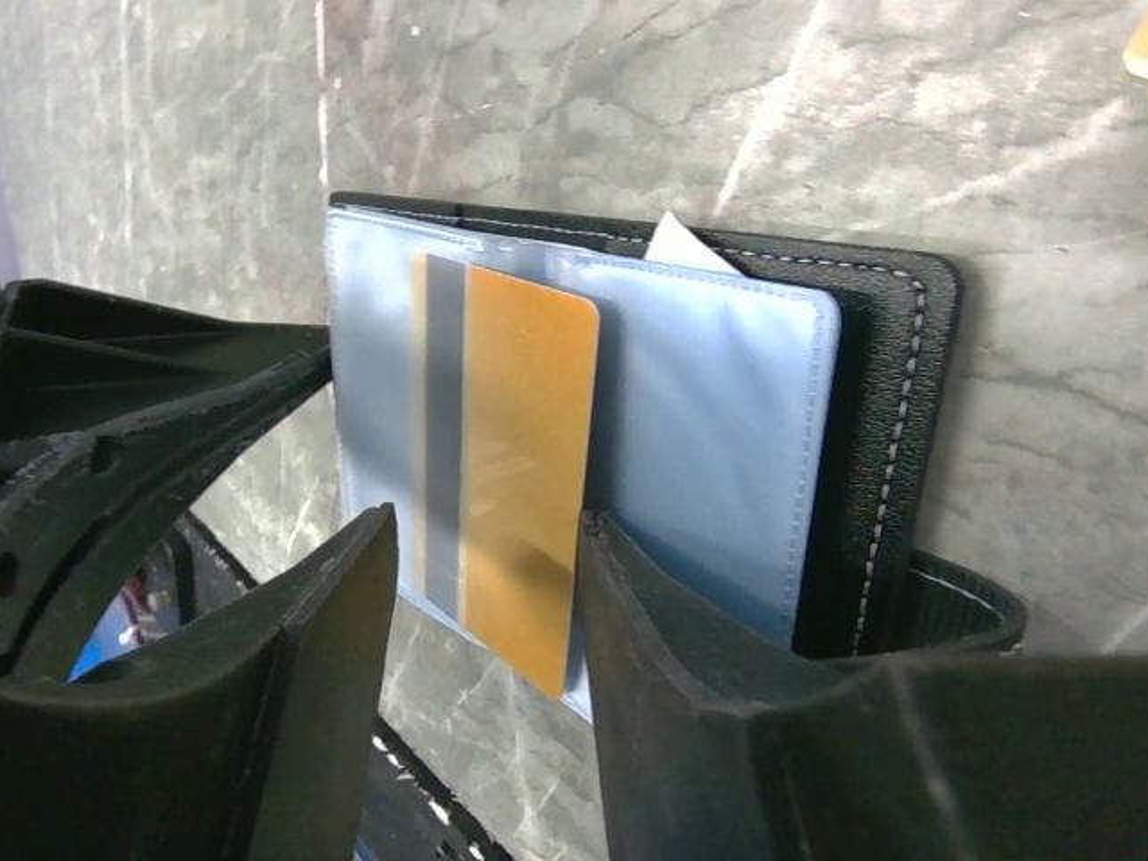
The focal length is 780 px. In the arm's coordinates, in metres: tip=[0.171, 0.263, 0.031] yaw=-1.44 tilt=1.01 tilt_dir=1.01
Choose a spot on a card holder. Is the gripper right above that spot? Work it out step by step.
Card holder: at (894, 287)
Where the gripper would land: (527, 510)
Gap right in the picture ≈ 0.062 m
Gap up in the picture ≈ 0.049 m
Picture right, in the arm's axes = (cos(yaw), sin(yaw)) = (cos(-1.44), sin(-1.44)) = (0.130, -0.991)
Picture up, in the arm's axes = (-sin(yaw), cos(yaw)) = (0.991, 0.130)
Move = gap right × picture right + gap up × picture up = 0.062 × (0.130, -0.991) + 0.049 × (0.991, 0.130) = (0.057, -0.055) m
Target = tip + move = (0.171, 0.263) + (0.057, -0.055) = (0.228, 0.208) m
Length of the move = √(0.057² + (-0.055)²) = 0.079 m
Lined up (within 0.02 m)? 0.079 ≥ 0.02, so no
